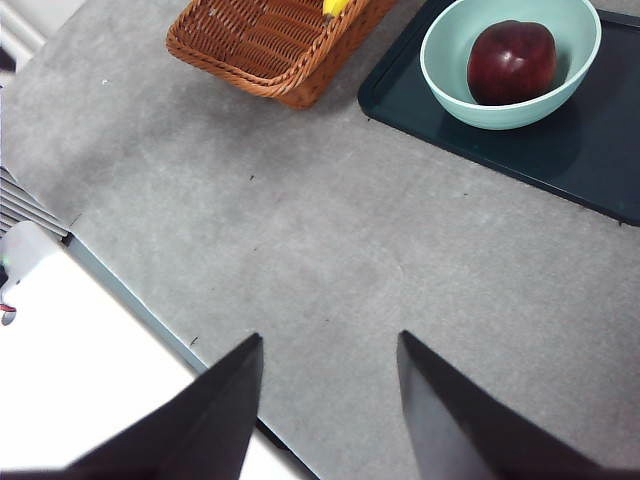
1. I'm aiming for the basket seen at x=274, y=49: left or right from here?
Left.
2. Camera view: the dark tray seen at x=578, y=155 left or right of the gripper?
Right.
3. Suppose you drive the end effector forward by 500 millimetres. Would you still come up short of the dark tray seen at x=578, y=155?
No.
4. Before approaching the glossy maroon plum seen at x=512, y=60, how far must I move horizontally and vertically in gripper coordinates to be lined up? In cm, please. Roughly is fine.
Right 13 centimetres, up 7 centimetres.
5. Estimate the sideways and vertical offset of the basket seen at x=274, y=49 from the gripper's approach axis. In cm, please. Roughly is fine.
Left 6 centimetres, up 9 centimetres.
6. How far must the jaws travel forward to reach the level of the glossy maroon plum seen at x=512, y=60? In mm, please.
Around 233 millimetres.
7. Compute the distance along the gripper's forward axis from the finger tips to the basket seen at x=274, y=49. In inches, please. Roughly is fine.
Around 16 inches.
